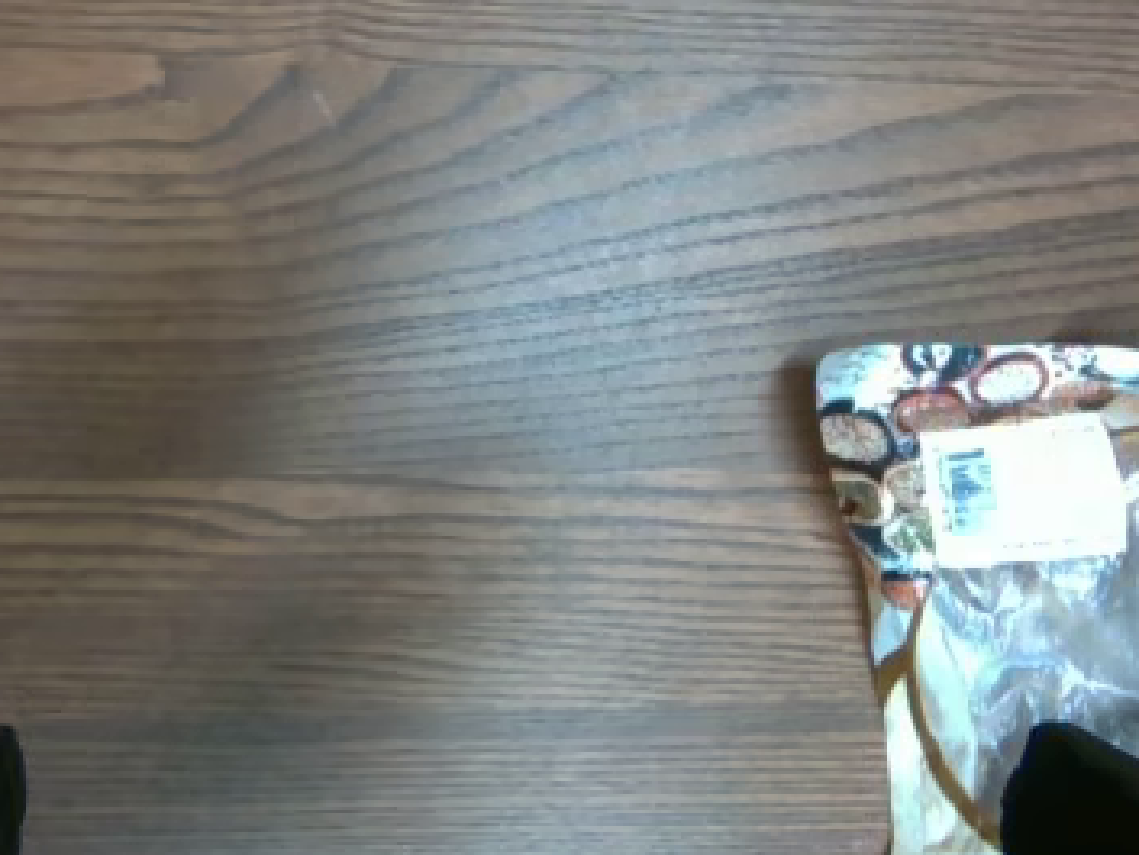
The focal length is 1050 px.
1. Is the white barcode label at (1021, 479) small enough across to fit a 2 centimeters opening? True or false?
False
